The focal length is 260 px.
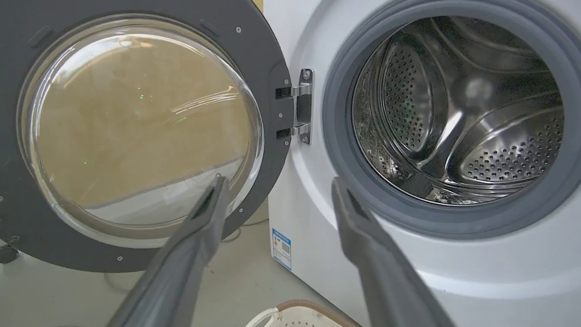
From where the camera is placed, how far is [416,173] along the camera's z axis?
0.732 metres

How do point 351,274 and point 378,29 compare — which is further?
point 351,274

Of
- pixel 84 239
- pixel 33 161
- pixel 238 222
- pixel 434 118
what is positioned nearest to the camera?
pixel 33 161

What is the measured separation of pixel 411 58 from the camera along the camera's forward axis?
0.684m

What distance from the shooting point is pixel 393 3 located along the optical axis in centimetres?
34.5

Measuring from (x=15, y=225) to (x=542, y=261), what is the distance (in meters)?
0.650

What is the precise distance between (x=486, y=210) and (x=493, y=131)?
1.158ft

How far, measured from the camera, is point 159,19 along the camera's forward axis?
11.86 inches

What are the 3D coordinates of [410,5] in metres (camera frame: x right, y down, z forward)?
(0.149, -0.196, 0.327)

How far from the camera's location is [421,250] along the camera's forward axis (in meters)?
0.415

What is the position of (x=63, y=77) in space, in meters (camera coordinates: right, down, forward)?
(-0.251, -0.096, 0.266)

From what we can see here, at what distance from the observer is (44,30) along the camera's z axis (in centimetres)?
24.6

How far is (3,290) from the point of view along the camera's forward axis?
610mm

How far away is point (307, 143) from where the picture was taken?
1.670ft

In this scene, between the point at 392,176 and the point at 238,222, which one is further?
the point at 392,176

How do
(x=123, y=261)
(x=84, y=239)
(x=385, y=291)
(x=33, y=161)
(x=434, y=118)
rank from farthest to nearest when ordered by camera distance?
(x=434, y=118) → (x=123, y=261) → (x=84, y=239) → (x=33, y=161) → (x=385, y=291)

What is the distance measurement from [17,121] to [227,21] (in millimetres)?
273

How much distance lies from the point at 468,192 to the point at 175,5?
2.445 ft

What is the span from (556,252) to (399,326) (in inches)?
14.96

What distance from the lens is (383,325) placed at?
6.4cm

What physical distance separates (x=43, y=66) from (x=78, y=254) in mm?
253

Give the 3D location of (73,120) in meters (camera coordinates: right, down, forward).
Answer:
(-0.254, -0.050, 0.283)

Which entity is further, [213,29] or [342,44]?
[342,44]
